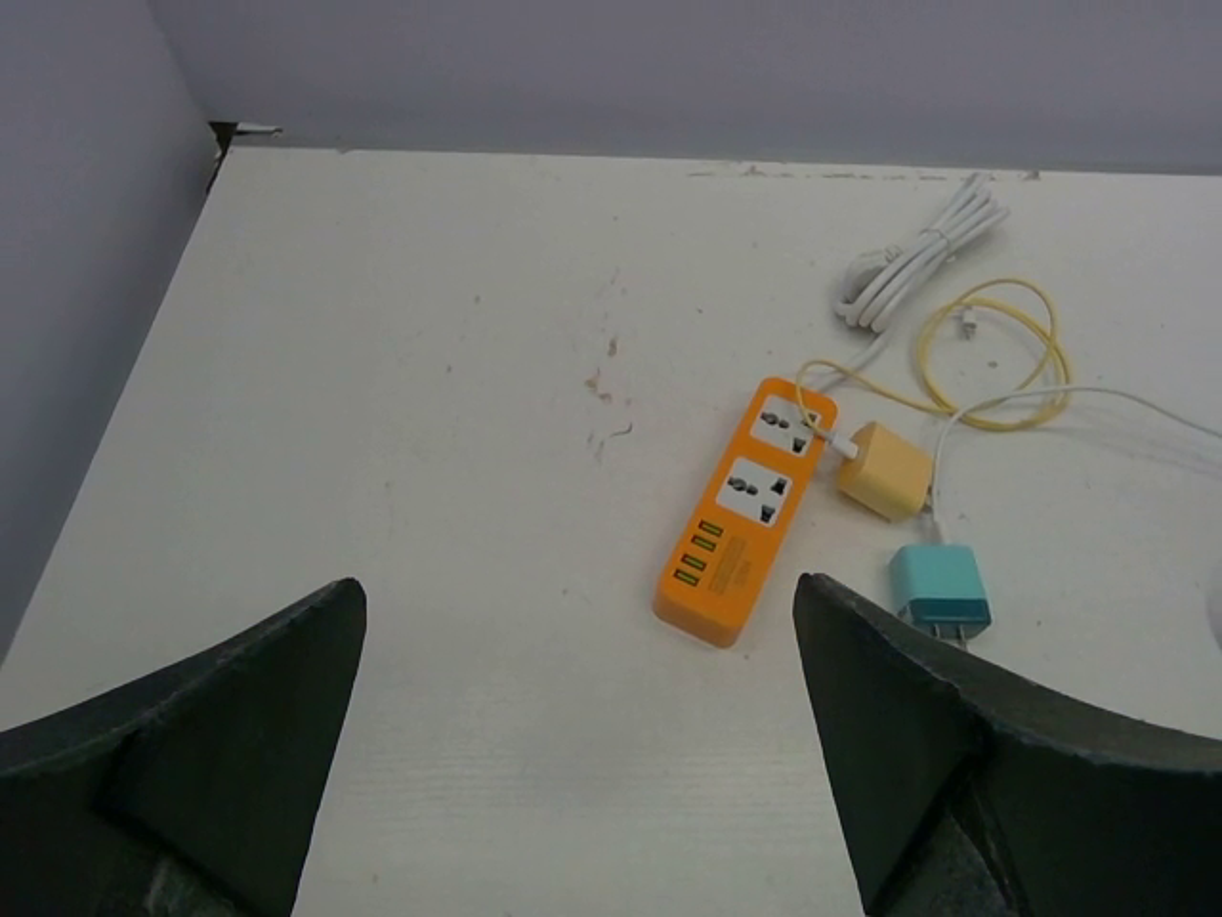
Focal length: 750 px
Give me the signed offset of the orange power strip from the camera along each of the axes x right, y down, z forward, in centimeters. 4.6, 5.5, 37.8
